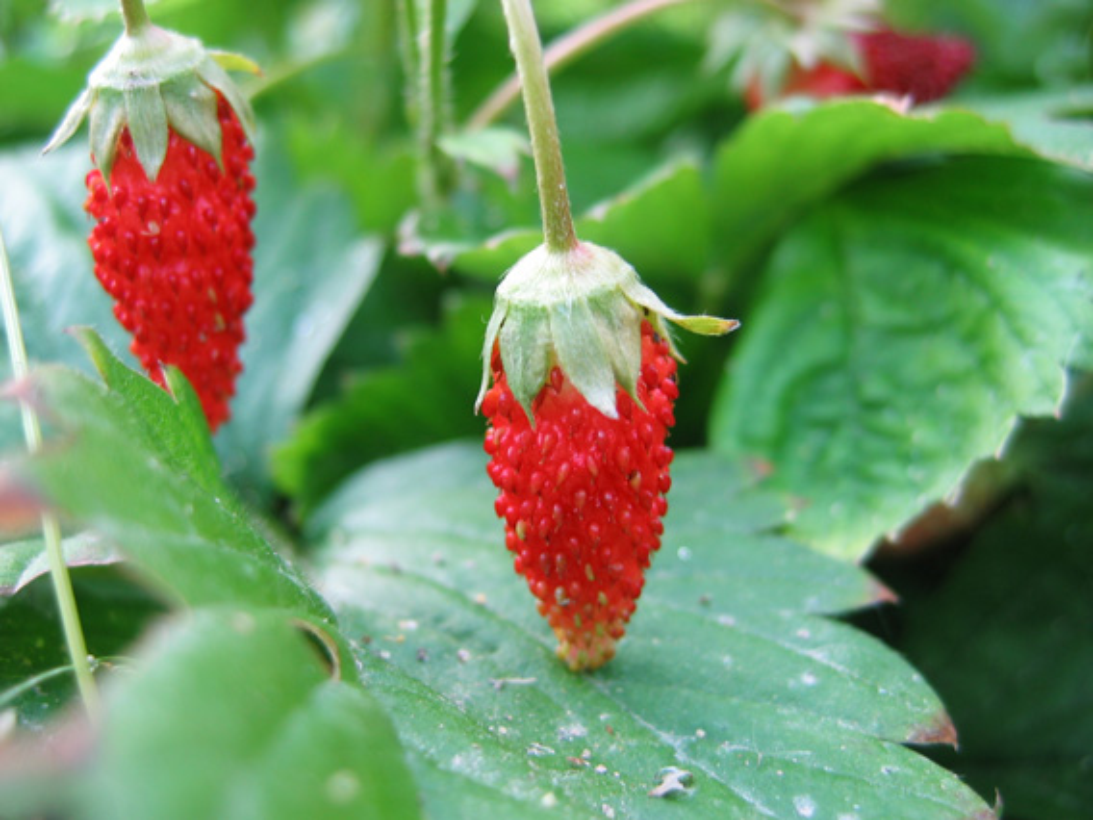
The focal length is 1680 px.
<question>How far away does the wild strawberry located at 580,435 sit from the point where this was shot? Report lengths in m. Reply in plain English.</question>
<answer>I'd estimate 0.083 m.</answer>
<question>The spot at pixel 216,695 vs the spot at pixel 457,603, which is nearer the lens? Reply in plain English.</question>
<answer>I'd say the spot at pixel 216,695.</answer>
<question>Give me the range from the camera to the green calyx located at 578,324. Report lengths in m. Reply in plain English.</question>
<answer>Somewhere near 0.082 m.</answer>
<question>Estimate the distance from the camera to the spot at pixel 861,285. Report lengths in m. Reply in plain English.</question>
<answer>Around 0.116 m.</answer>
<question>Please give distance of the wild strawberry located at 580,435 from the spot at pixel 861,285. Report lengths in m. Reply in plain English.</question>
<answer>Estimated: 0.040 m.</answer>
